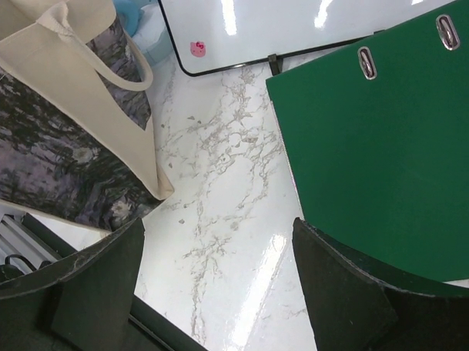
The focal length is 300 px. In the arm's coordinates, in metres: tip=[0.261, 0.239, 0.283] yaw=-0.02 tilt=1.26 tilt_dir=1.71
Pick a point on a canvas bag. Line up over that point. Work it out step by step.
Canvas bag: pixel (54, 53)
Spot straight below the gripper: (315, 267)
Error right in the picture ≈ -0.223 m
Error up in the picture ≈ 0.232 m
Picture right, in the arm's axes = (cos(yaw), sin(yaw)) = (cos(-0.02), sin(-0.02)) = (1.000, -0.020)
Picture up, in the arm's axes = (-sin(yaw), cos(yaw)) = (0.020, 1.000)
Move = error right × picture right + error up × picture up = -0.223 × (1.000, -0.020) + 0.232 × (0.020, 1.000) = (-0.218, 0.236) m
Goal = tip + move = (0.261, 0.239) + (-0.218, 0.236) = (0.043, 0.475) m
Length of the move = √((-0.218)² + 0.236²) = 0.321 m
Lined up to begin with (within 0.02 m)? 0.321 ≥ 0.02, so no
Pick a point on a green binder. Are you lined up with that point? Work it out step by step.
Green binder: pixel (372, 115)
Spot straight below the gripper: (315, 267)
Error right in the picture ≈ 0.092 m
Error up in the picture ≈ 0.160 m
Picture right, in the arm's axes = (cos(yaw), sin(yaw)) = (cos(-0.02), sin(-0.02)) = (1.000, -0.020)
Picture up, in the arm's axes = (-sin(yaw), cos(yaw)) = (0.020, 1.000)
Move = error right × picture right + error up × picture up = 0.092 × (1.000, -0.020) + 0.160 × (0.020, 1.000) = (0.095, 0.158) m
Goal = tip + move = (0.261, 0.239) + (0.095, 0.158) = (0.356, 0.397) m
Length of the move = √(0.095² + 0.158²) = 0.184 m
Lined up (within 0.02 m)? 0.184 ≥ 0.02, so no
